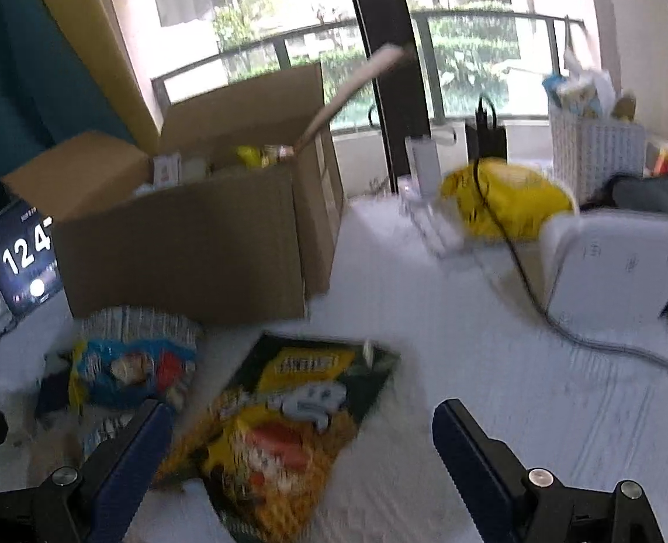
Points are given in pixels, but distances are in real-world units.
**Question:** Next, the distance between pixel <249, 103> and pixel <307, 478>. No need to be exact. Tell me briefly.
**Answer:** It's about 19 in.

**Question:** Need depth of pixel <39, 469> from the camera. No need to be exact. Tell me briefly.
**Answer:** I'd estimate 6 in.

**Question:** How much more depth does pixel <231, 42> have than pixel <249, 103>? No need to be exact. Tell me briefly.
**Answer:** Roughly 45 in.

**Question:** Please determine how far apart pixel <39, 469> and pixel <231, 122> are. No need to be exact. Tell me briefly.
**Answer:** 18 in or so.

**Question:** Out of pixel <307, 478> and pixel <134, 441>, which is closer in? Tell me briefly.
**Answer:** Pretty sure it's pixel <134, 441>.

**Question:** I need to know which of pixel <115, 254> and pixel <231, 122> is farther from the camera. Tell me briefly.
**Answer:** Probably pixel <231, 122>.

